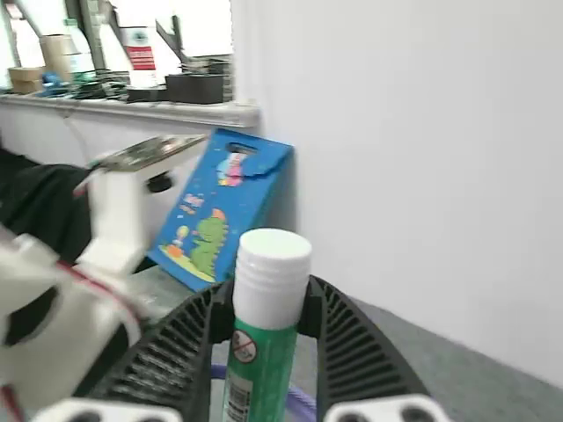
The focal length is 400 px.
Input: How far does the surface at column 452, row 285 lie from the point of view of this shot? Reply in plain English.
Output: Close to 50.8 centimeters.
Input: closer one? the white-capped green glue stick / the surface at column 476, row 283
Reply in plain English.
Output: The white-capped green glue stick, I think.
